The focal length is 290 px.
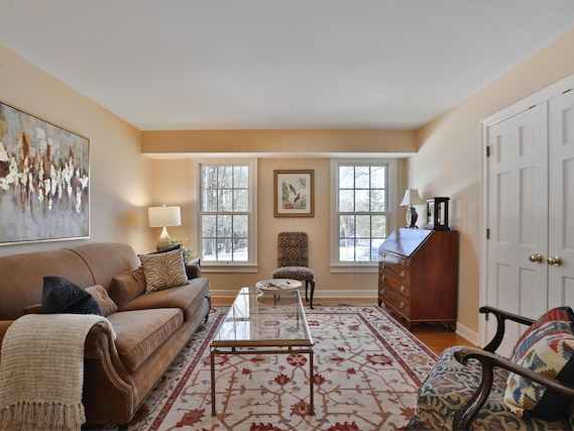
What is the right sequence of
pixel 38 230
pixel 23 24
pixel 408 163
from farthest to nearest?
pixel 408 163 > pixel 38 230 > pixel 23 24

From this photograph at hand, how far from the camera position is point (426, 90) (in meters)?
2.82

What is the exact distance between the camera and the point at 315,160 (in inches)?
177

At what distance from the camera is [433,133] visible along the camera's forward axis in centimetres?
368

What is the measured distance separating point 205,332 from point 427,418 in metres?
2.41

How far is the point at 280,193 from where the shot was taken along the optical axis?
4501 mm

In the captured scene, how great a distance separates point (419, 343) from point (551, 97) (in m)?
2.31

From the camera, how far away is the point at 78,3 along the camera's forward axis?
66.2 inches

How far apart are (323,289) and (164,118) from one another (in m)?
3.27

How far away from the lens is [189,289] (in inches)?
116

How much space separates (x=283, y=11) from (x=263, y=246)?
10.7 feet

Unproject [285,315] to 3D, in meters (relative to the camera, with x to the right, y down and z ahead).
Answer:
(-0.01, 0.81, 2.36)

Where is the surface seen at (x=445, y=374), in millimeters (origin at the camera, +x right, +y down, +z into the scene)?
(782, 785, 1418)

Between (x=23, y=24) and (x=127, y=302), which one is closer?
(x=23, y=24)

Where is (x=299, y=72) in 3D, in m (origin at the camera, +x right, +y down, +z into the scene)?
(0.11, -1.22, 2.46)

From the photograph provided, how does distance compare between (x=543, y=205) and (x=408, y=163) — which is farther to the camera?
(x=408, y=163)

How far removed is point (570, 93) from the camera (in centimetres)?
192

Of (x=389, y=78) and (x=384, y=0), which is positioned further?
(x=389, y=78)

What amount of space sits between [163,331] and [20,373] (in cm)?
80

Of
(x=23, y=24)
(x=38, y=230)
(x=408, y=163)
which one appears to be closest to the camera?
(x=23, y=24)

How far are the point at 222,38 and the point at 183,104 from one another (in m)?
1.36

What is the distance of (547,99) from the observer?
6.82ft

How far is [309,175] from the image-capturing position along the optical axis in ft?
14.8
